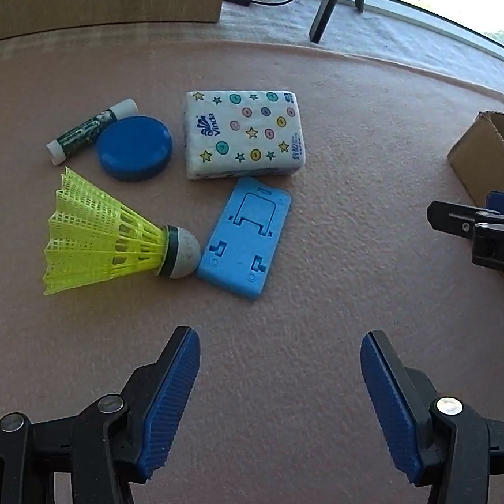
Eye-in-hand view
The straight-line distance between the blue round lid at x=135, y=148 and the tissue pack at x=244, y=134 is 7.0 centimetres.
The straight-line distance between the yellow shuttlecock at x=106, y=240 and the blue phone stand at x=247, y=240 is 8.3 centimetres.
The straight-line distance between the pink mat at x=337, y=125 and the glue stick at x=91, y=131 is 19.5 centimetres.
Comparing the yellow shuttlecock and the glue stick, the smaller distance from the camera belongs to the yellow shuttlecock.
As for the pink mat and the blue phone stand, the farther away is the pink mat.
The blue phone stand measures 3.8 centimetres across.
